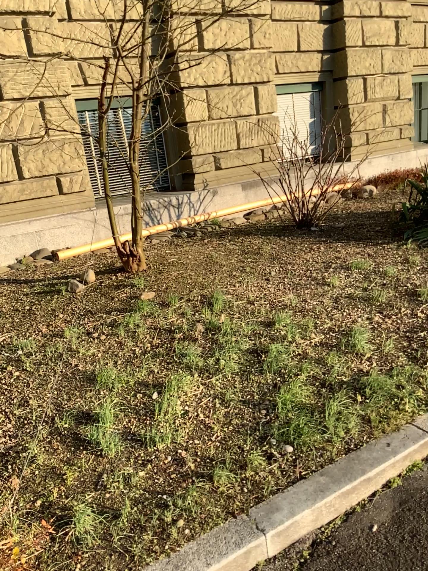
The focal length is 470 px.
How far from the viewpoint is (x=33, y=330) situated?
373 cm

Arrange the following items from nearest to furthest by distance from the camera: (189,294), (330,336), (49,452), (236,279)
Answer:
1. (49,452)
2. (330,336)
3. (189,294)
4. (236,279)

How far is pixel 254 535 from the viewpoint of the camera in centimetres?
177

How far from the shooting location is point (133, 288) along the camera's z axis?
4.37 meters

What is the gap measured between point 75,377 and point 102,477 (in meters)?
0.95

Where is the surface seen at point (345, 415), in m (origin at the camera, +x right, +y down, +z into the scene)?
(0.66, 0.68, 2.36)

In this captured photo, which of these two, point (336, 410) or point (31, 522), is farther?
point (336, 410)

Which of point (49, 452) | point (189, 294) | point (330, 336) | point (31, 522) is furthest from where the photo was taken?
point (189, 294)

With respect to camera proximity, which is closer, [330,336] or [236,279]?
[330,336]

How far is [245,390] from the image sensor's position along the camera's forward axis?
269cm

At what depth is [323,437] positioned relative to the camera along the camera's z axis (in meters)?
2.24

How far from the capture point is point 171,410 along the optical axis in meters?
2.54

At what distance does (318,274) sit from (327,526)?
2.80 m

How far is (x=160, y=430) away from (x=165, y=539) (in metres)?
0.66

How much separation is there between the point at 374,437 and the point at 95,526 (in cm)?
130

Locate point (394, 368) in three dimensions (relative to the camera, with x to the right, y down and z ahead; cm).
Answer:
(105, 51, 273)

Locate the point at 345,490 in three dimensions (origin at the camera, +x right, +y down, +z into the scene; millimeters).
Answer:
(548, 874, 1949)

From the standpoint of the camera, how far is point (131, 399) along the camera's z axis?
105 inches

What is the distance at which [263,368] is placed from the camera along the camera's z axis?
287 centimetres

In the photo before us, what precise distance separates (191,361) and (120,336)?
2.20ft

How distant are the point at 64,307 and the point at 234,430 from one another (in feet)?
7.50

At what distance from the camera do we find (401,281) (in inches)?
161
